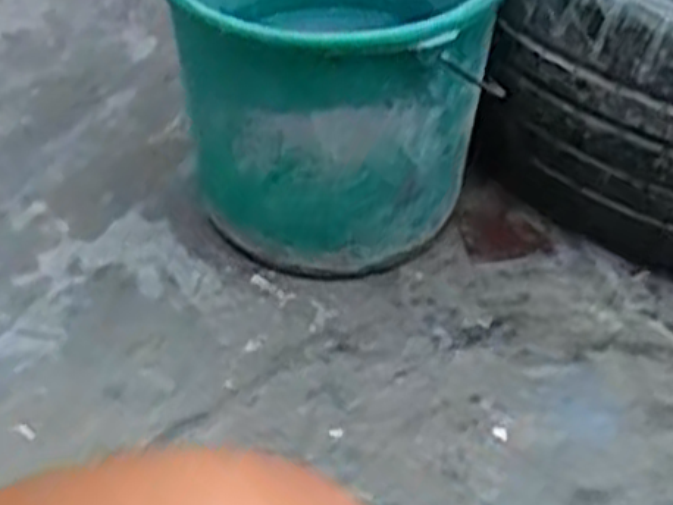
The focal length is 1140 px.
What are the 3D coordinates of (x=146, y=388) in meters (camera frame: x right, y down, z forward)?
(-0.143, 0.102, 0.855)

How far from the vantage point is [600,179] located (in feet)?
2.97

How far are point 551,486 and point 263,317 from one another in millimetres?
260

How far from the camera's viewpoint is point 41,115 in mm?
1089

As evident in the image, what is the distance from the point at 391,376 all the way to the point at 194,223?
0.23 m

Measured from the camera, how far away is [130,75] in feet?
3.61

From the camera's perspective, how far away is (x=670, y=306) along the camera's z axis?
93.3cm

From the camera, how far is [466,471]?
83.2 centimetres

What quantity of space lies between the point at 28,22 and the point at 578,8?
0.64 metres

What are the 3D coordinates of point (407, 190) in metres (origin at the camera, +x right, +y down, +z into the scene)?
(0.056, -0.049, 0.896)

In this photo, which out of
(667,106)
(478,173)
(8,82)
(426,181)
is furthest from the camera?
(8,82)

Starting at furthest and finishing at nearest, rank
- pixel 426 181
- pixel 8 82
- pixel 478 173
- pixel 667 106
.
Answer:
pixel 8 82
pixel 478 173
pixel 426 181
pixel 667 106

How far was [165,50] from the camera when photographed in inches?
45.70

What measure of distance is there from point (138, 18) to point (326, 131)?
0.45 m

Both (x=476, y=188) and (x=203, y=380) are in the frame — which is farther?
(x=476, y=188)

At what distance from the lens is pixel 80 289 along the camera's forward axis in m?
0.91

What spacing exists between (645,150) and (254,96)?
29.8cm

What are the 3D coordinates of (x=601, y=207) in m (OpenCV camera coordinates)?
(0.214, -0.036, 0.928)

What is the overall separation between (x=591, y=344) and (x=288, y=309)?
24.1 cm

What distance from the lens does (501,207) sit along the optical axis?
3.283 ft

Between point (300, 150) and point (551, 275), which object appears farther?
point (551, 275)

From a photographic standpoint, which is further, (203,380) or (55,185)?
(55,185)

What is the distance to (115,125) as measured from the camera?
1073 mm
